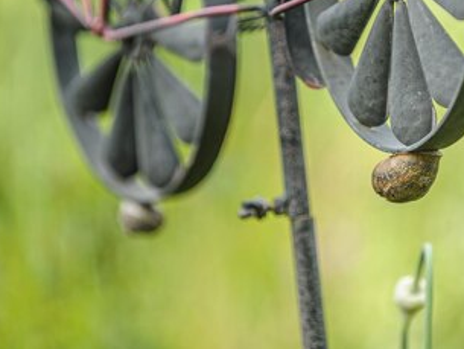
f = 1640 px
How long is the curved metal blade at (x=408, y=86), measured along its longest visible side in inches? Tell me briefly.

That's around 2.1 inches.

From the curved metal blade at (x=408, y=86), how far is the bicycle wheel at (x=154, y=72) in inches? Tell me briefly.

Around 8.4 inches, point to point.

